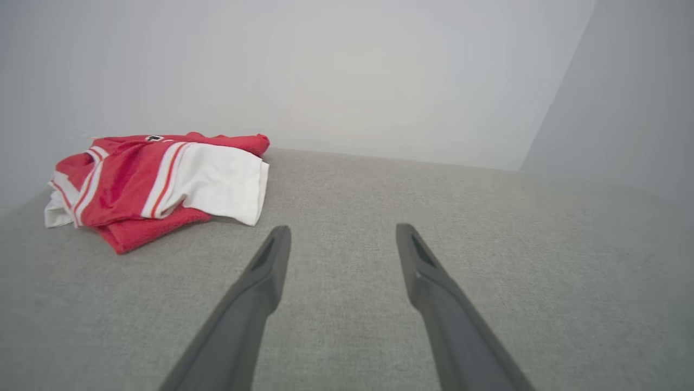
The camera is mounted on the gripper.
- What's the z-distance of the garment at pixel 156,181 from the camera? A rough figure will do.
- approx. 262 millimetres
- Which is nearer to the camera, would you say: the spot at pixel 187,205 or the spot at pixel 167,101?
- the spot at pixel 187,205
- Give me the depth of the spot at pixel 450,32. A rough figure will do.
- approx. 554 millimetres
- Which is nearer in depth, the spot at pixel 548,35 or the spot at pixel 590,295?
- the spot at pixel 590,295
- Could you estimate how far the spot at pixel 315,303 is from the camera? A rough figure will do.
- approx. 210 millimetres
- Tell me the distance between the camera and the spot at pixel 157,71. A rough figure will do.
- approx. 578 millimetres
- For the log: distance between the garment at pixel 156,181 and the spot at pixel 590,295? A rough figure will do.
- approx. 427 millimetres
